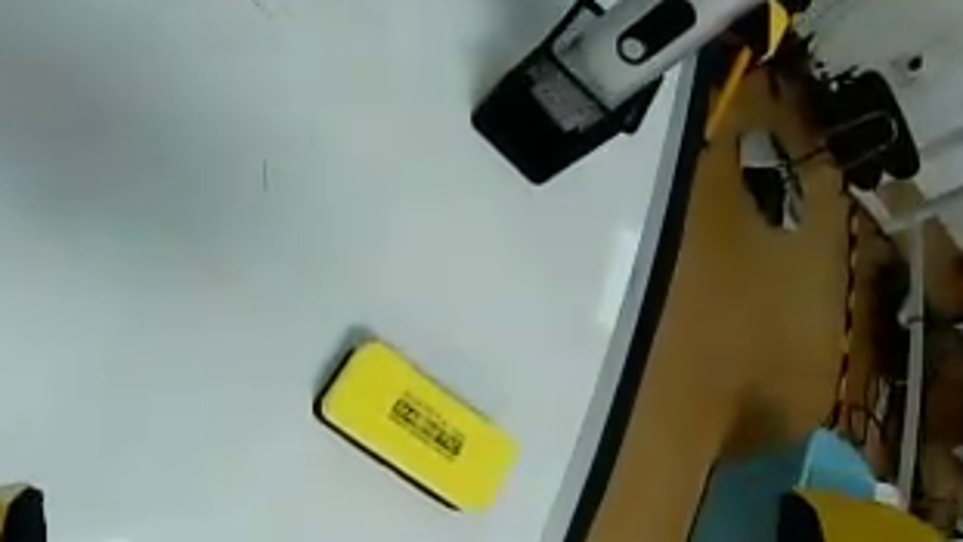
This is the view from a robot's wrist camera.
For a two-finger grasp, how wide is the eraser? Tell me briefly.
Answer: Somewhere near 0.053 meters.
If I'm looking through this camera, how far away is the eraser? Tell me briefly.
Answer: Roughly 0.339 meters from the viewpoint.
